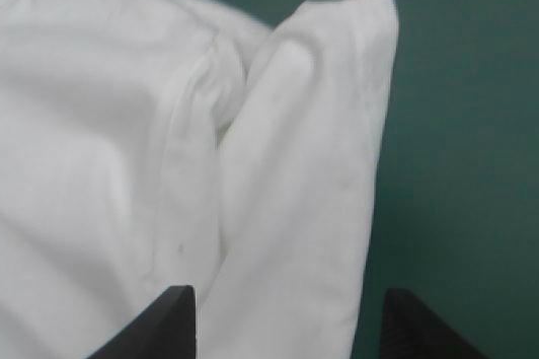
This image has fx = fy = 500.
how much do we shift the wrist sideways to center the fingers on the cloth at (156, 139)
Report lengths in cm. Left by 5 cm.
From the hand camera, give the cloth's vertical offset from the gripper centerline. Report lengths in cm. Up by 2 cm.
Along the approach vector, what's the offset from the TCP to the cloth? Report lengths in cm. 10 cm.
